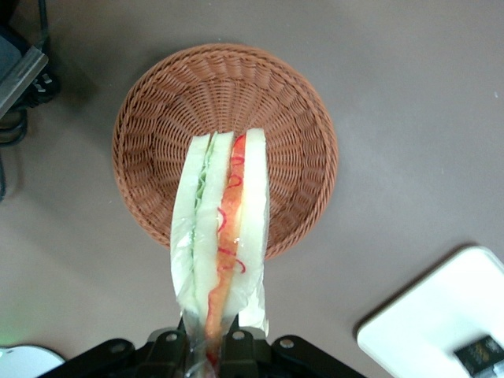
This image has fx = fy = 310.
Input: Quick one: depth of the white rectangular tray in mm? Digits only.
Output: 519
